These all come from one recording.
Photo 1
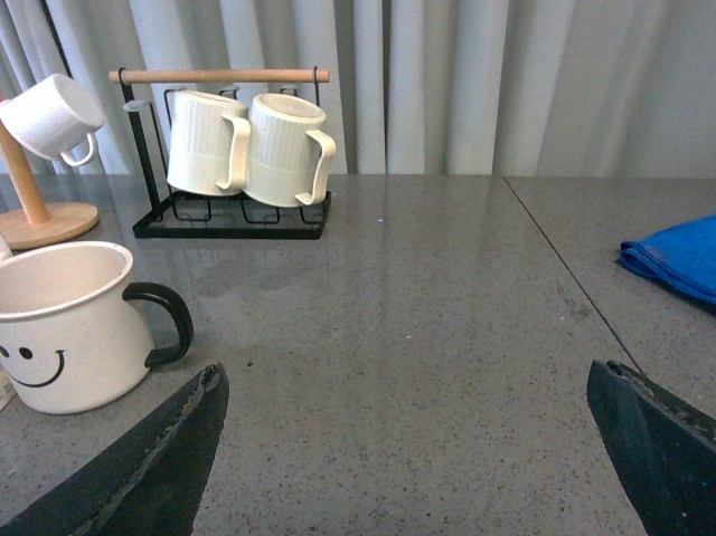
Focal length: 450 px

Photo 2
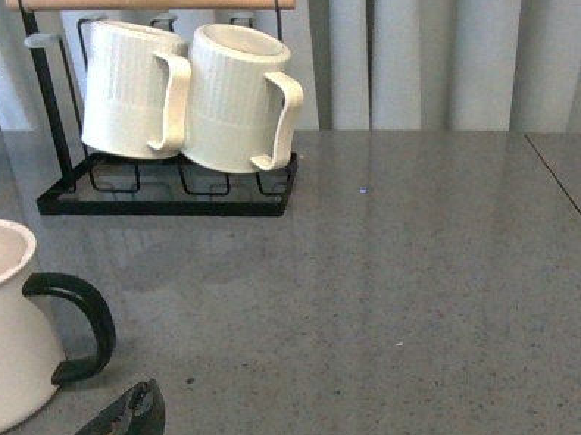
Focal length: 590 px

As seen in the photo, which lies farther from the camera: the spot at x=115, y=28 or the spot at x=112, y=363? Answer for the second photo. Of the spot at x=115, y=28 and the spot at x=112, y=363, the more remote from the camera is the spot at x=115, y=28.
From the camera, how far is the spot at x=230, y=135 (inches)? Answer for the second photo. The spot at x=230, y=135 has a depth from the camera of 18.2 inches.
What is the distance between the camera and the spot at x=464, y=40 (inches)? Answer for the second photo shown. Relative to the camera, the spot at x=464, y=40 sits at a depth of 27.2 inches.
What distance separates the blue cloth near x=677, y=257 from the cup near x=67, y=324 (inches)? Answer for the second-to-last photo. As the crow flies, the blue cloth near x=677, y=257 to the cup near x=67, y=324 is 19.6 inches.
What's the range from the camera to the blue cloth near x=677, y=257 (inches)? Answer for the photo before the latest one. Measured from the camera, the blue cloth near x=677, y=257 is 16.4 inches away.
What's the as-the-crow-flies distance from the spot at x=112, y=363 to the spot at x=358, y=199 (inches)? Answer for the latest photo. The distance of the spot at x=112, y=363 from the spot at x=358, y=199 is about 11.0 inches.
